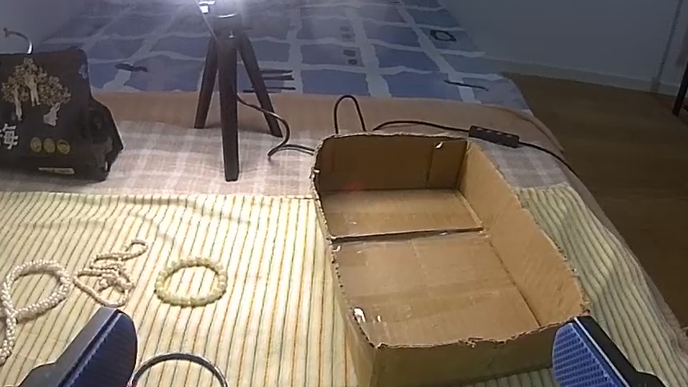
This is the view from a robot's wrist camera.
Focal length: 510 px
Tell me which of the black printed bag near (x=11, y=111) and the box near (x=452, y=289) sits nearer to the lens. the box
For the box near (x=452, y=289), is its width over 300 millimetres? no
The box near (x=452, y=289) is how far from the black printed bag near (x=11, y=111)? 50.3 centimetres
